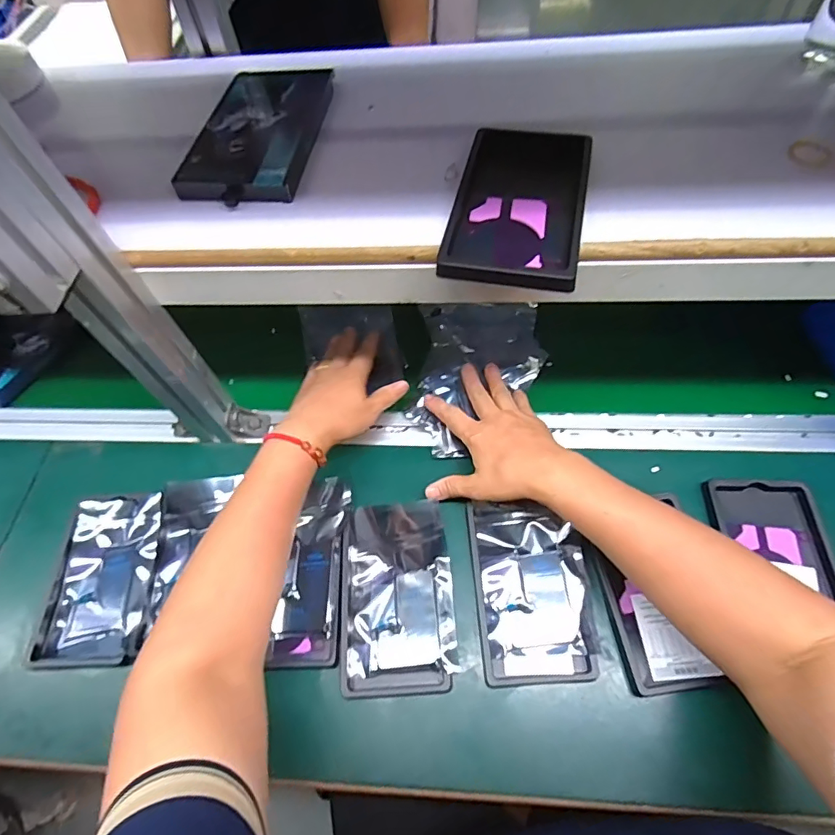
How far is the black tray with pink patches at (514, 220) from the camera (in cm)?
36.2
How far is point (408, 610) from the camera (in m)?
0.430
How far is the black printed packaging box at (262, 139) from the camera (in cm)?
42.9
